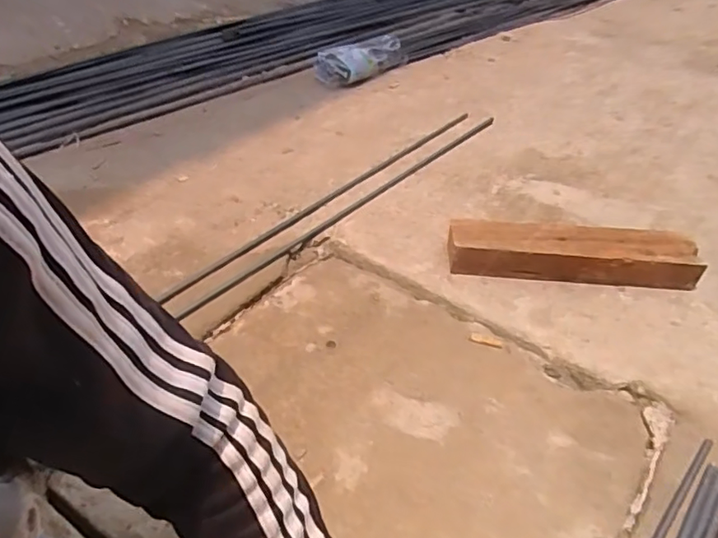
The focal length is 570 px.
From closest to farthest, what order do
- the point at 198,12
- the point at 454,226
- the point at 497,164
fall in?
1. the point at 454,226
2. the point at 497,164
3. the point at 198,12

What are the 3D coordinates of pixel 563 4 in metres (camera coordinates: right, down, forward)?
(0.856, -1.111, 2.371)

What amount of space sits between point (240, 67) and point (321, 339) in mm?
973

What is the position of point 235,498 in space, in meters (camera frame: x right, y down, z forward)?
(-0.070, 0.128, 0.321)

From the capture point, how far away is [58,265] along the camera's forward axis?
20.1 cm

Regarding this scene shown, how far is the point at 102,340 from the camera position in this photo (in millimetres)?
226

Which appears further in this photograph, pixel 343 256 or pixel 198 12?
pixel 198 12

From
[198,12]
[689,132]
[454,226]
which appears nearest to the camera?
[454,226]

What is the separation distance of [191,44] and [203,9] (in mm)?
352

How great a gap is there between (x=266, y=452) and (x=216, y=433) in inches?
1.49

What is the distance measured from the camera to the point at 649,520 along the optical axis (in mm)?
587

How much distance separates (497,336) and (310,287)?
0.885ft

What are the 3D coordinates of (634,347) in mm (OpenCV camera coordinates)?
(351, 99, 750)

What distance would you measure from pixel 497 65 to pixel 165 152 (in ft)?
3.16

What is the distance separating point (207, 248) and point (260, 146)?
1.157 feet

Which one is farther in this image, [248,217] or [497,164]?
[497,164]

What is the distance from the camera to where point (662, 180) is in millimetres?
1098

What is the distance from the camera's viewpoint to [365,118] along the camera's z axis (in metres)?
1.29

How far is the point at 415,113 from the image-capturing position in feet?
4.26

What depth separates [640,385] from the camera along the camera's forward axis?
0.71 meters

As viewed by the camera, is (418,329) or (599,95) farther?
(599,95)

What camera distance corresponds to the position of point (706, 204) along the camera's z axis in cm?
102.8

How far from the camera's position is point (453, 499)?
0.59 m
